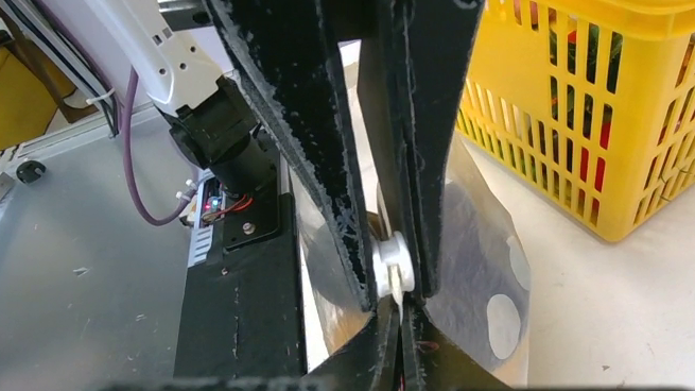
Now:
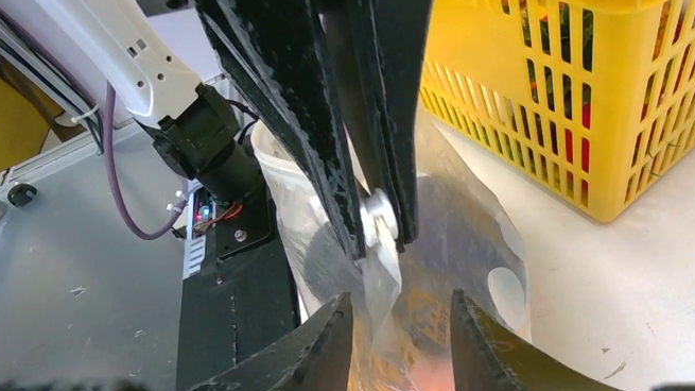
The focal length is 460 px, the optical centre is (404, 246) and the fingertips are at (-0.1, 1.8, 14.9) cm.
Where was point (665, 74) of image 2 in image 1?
[685, 102]
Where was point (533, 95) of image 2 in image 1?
[553, 112]
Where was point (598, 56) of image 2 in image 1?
[623, 79]
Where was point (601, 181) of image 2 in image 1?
[612, 201]
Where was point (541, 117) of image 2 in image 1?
[559, 134]
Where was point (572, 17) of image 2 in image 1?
[601, 40]
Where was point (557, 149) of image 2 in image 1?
[572, 167]
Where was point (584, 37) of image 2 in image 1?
[610, 60]
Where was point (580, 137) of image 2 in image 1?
[597, 157]
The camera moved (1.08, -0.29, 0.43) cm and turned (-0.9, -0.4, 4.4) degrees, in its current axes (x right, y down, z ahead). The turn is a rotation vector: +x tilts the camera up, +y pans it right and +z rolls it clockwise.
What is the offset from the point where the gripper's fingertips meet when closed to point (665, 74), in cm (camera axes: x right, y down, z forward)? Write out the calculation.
Same point in image 1: (685, 102)
Lens distortion: small
Corrected for the turn = (685, 102) rotated by (0.9, 0.4, -4.4) degrees = (679, 72)
Disparity in x = 679 - 665 = 14 px
Pixels from centre = 679 - 404 = 275 px
Depth = (focal length × move right - pixels from centre × move ahead) / disparity = (460 × 1.08 - 275 × 0.43) / 14 = (496.8 - 118.25) / 14 = 378.55 / 14 = 27.0 cm
Right of the camera ≈ 15.5 cm
Down from the camera ≈ -10.2 cm
From the fingertips = (right, down, depth) - fingertips = (15.5, -10.2, 27.0) - (-0.1, 1.8, 14.9) = (15.6, -12.0, 12.1) cm
Between the fingers? no
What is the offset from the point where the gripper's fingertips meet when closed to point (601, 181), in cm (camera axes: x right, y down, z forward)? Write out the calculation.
Same point in image 1: (612, 201)
Lens distortion: small, but there's too little parallax to triangulate reliably
Depth by eye ≈ 33.2 cm
Right of the camera = (x - centre x) × depth / focal length = (601 - 404) × 33.2 / 460 = 14.2 cm
Down from the camera = (y - centre y) × depth / focal length = (181 - 246) × 33.2 / 460 = -4.7 cm
From the fingertips = (right, down, depth) - fingertips = (14.2, -4.7, 33.2) - (-0.1, 1.8, 14.9) = (14.3, -6.5, 18.3) cm
Between the fingers? no
